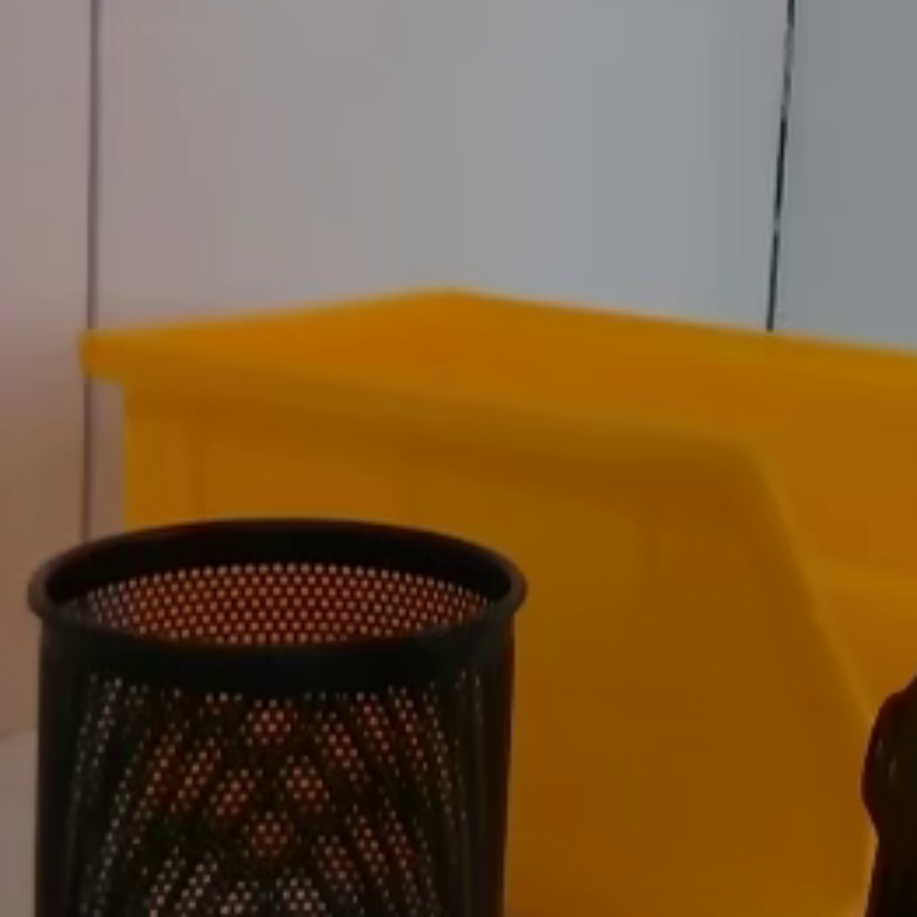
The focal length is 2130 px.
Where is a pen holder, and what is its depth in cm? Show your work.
Position in the image: (274, 859)
Edge pixels: (36, 845), (505, 845)
Size in the image = 505 - 36 = 469 px
Real size ≈ 7.6 cm
Depth = focal length · real size / size in the image = 2130 · 7.6 / 469 = 34.5 cm
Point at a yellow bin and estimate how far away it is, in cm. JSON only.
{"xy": [617, 537], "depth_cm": 44.7}
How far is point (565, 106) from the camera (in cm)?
77.9
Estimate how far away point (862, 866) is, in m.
0.432
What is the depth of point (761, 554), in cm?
42.7
